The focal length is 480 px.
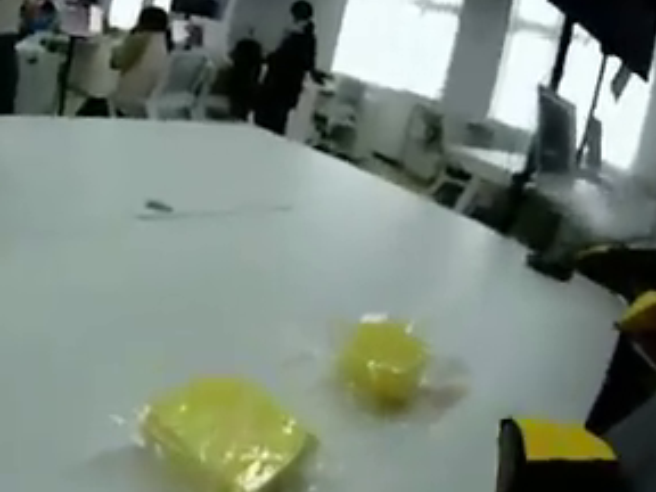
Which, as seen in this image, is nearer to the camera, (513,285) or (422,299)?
(422,299)

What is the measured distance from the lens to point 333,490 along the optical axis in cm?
29.8

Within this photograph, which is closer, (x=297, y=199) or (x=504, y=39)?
(x=297, y=199)

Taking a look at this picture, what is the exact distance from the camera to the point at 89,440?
268mm

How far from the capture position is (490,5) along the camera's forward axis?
4688mm

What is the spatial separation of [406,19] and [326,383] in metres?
5.70

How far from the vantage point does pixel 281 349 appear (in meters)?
0.44

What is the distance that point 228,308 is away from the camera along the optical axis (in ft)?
1.56

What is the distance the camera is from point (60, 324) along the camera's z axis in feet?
1.18

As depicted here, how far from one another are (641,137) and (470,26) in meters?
2.26

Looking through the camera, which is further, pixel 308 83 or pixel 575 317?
pixel 308 83

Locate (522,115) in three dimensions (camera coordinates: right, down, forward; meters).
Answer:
(2.106, -1.294, 4.676)

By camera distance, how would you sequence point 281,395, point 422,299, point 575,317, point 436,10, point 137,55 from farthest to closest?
point 436,10, point 137,55, point 575,317, point 422,299, point 281,395

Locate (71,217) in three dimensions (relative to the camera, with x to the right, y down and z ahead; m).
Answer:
(-0.322, -0.032, 0.549)

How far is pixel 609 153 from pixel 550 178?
3.74m

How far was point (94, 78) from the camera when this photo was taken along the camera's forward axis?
3.18 metres

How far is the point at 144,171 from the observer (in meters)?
0.79

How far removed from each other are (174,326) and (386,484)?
0.757ft

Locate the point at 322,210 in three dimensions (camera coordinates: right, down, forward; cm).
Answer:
(-1.0, -6.1, 85.1)

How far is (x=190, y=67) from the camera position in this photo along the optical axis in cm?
284.6

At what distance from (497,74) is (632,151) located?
1696mm

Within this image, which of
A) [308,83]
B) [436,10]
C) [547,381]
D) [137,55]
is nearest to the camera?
[547,381]

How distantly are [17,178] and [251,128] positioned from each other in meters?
0.89
